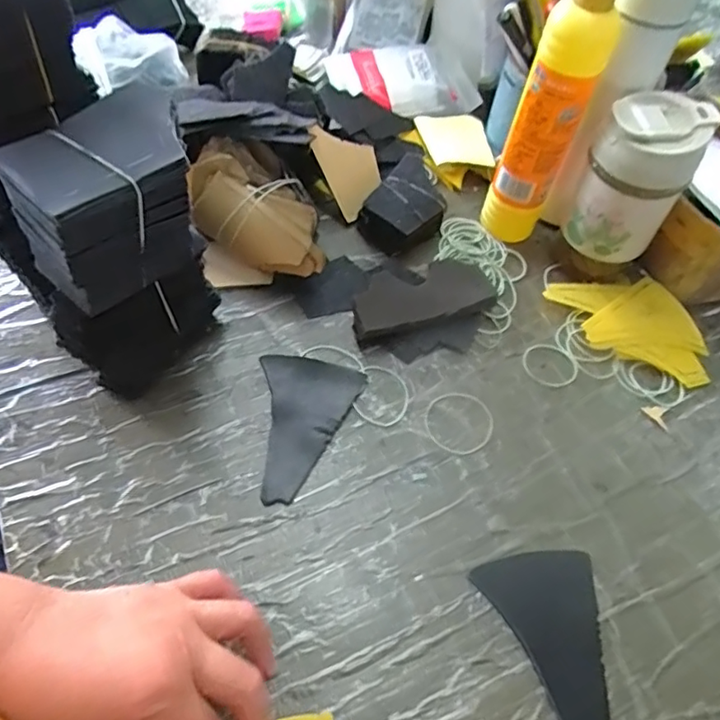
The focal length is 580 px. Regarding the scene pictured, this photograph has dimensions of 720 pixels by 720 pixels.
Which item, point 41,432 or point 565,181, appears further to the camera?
point 565,181

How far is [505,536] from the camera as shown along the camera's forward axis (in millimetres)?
410

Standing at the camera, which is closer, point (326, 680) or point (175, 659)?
point (175, 659)

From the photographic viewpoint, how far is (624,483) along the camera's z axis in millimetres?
440

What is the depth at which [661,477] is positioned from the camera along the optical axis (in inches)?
17.48

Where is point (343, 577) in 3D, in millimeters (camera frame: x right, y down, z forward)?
(-11, 144, 384)

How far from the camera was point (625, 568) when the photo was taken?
403 millimetres

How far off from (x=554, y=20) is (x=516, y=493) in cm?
34.7

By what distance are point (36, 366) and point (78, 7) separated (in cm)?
42.5

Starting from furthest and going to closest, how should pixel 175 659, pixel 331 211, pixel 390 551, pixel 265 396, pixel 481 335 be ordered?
1. pixel 331 211
2. pixel 481 335
3. pixel 265 396
4. pixel 390 551
5. pixel 175 659

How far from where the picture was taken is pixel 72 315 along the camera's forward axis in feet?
1.201

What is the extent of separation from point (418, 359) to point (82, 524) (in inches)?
10.91

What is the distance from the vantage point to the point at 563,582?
0.395 meters

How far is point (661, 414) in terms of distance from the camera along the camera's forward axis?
47.4cm

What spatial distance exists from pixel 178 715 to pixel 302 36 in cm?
76.3

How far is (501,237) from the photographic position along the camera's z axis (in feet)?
1.886

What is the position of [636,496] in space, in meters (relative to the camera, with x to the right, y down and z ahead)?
(0.207, 0.102, 0.435)

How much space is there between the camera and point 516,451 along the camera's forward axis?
44.8cm

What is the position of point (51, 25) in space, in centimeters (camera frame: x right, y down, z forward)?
(-18.6, -20.2, 35.1)

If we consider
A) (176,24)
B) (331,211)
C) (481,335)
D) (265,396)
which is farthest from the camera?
(176,24)

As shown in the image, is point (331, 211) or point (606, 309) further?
point (331, 211)

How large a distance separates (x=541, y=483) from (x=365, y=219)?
11.10 inches

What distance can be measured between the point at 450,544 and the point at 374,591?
0.063 meters
